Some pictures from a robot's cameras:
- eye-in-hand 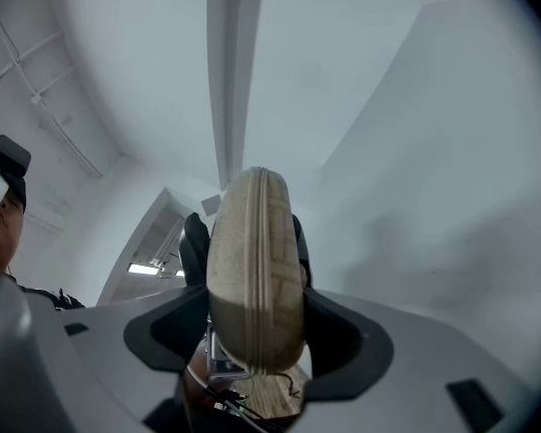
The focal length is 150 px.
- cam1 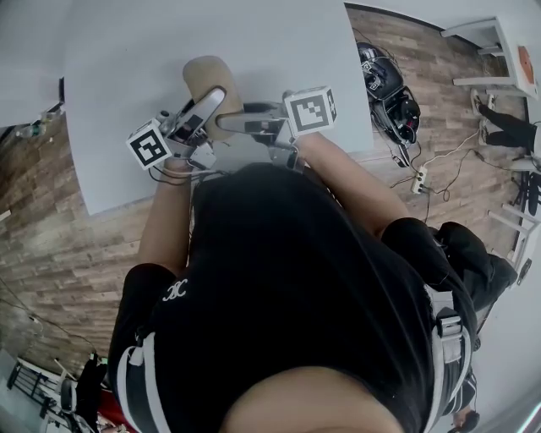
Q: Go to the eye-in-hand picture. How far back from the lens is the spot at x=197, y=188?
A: 146.8 centimetres.
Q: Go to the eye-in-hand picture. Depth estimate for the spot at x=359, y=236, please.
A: 38.5 centimetres.
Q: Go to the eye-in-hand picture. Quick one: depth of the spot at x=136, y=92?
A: 63.6 centimetres.
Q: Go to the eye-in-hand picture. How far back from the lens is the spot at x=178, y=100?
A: 68.0 centimetres.
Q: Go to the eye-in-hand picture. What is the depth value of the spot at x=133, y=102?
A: 71.5 centimetres.
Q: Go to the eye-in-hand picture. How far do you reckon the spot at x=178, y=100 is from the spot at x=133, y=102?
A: 52.2 centimetres.
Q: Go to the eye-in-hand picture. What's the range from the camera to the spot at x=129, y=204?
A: 130.2 centimetres.
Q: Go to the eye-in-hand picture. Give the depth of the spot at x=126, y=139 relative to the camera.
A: 114.5 centimetres.
